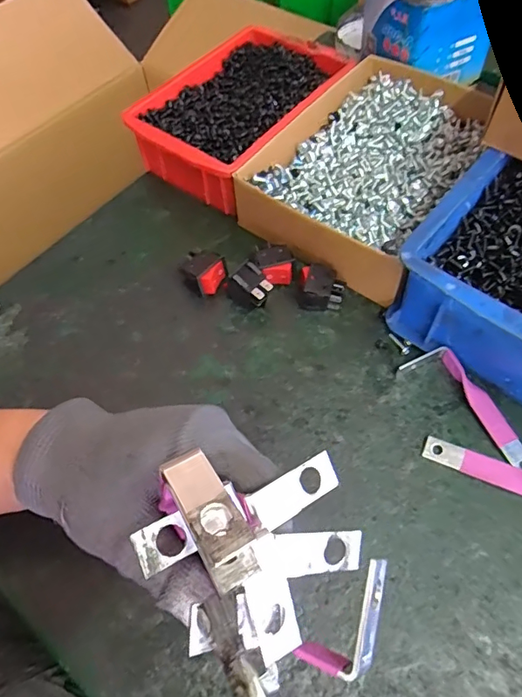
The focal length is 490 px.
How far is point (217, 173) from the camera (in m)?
0.449
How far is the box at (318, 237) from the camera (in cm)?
43.7
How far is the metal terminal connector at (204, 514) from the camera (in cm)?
15.8
